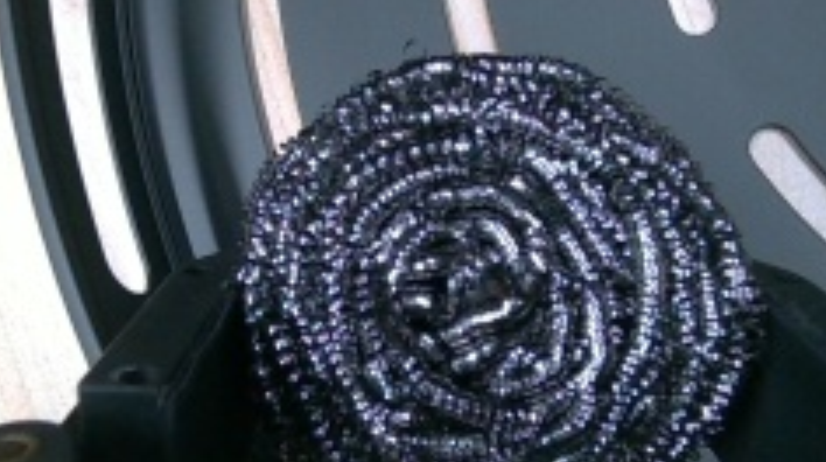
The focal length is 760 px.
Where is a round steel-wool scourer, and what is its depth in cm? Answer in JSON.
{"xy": [502, 285], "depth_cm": 6.6}
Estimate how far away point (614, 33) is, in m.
0.143
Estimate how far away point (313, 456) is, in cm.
7.1
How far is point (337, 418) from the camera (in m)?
0.069
